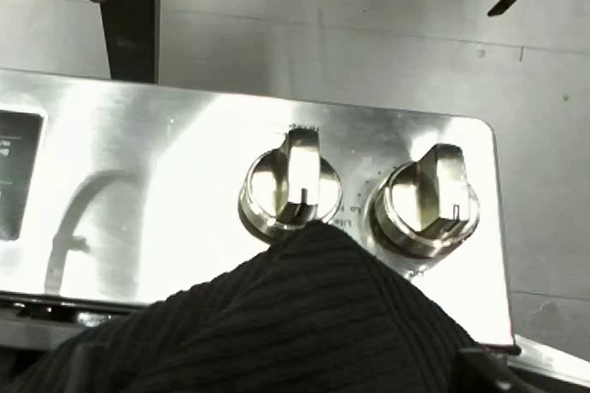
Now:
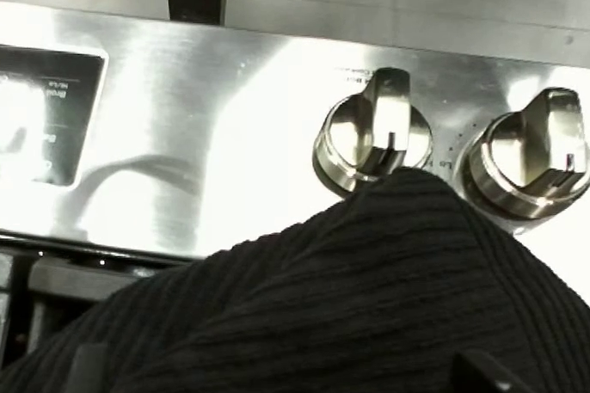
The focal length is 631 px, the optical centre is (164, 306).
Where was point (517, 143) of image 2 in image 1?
[413, 191]
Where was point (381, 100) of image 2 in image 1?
[294, 158]
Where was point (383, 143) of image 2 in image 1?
[296, 198]
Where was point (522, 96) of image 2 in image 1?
[420, 146]
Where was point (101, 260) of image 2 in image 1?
[48, 310]
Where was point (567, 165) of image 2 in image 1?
[453, 214]
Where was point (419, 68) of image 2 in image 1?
[330, 121]
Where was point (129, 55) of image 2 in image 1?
[66, 113]
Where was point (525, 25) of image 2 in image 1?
[442, 40]
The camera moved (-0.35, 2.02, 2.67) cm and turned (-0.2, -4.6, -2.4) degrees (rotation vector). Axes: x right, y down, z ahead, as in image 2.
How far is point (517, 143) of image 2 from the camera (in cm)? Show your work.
Same point in image 1: (413, 191)
Lens distortion: small
Corrected for the turn = (413, 191) rotated by (0.2, 4.6, 2.4) degrees = (479, 196)
Parallax in y = 196 - 143 = 53 px
Pixels from centre = 196 - 306 = -110 px
Depth = (focal length * move down - pixels from centre * move ahead) / parallax = (631 * 2.02 - (-110) * 2.67) / 53 = (1274.62 - (-293.7)) / 53 = 1568.32 / 53 = 29.6 cm
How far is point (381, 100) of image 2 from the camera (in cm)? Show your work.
Same point in image 1: (294, 158)
Lens distortion: small
Corrected for the turn = (294, 158) rotated by (0.2, 4.6, 2.4) degrees = (354, 159)
Parallax in y = 159 - 100 = 59 px
Pixels from centre = 159 - 306 = -147 px
Depth = (focal length * move down - pixels from centre * move ahead) / parallax = (631 * 2.02 - (-147) * 2.67) / 59 = (1274.62 - (-392.49)) / 59 = 1667.11 / 59 = 28.3 cm
